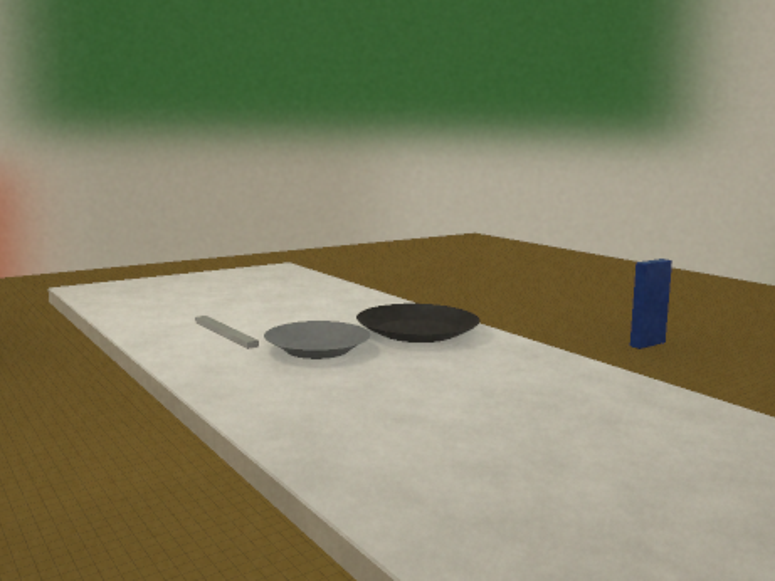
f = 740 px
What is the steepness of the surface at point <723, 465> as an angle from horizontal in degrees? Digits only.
0
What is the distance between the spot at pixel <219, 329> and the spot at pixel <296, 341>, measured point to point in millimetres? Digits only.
128
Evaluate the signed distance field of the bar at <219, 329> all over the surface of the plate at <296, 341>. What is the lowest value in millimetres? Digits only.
16
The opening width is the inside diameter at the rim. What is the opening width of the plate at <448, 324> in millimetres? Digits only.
187
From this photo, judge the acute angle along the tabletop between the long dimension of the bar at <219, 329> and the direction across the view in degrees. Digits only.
51
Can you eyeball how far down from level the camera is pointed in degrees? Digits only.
13
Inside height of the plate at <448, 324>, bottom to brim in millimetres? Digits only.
20
